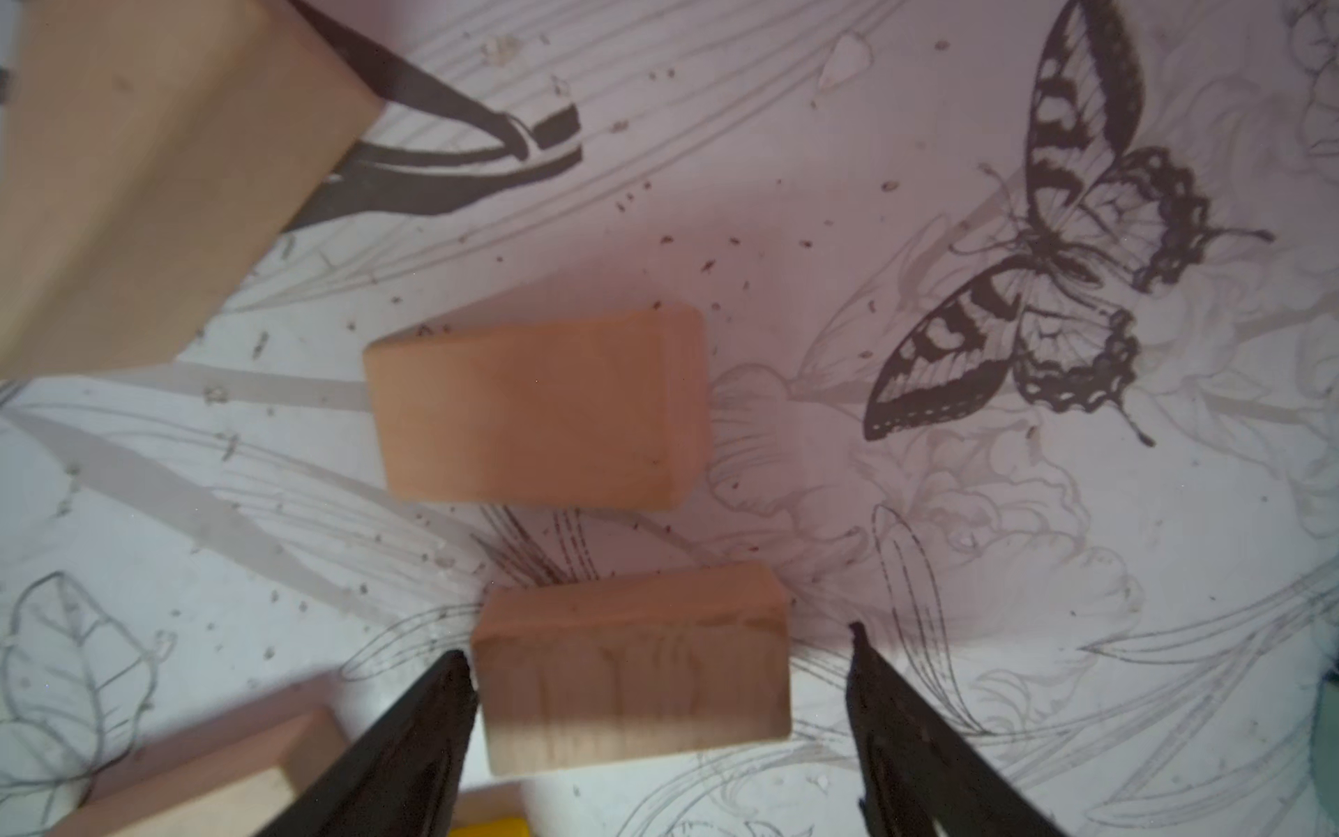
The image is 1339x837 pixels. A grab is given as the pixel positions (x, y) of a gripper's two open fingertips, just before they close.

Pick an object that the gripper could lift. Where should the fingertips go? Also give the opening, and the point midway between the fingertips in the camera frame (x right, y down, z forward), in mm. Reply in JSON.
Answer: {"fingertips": [[530, 254], [569, 550]], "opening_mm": 53, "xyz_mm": [-20, 0, 89]}

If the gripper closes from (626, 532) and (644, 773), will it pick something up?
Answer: Yes

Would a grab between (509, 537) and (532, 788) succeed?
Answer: Yes

